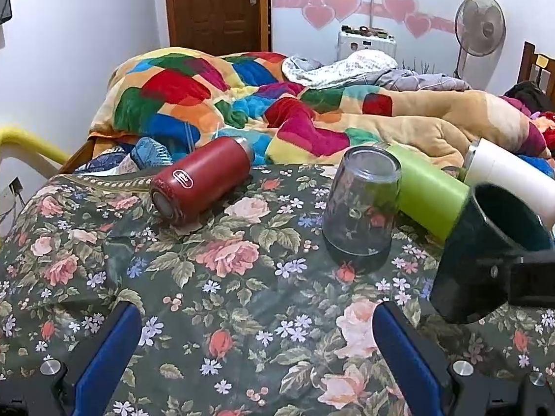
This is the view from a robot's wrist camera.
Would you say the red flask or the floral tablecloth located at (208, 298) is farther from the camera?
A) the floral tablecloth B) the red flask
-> B)
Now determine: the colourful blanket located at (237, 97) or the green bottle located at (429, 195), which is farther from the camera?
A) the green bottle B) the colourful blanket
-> B)
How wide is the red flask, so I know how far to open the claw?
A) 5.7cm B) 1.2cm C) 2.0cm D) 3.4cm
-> A)
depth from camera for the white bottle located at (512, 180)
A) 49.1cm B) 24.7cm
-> B)
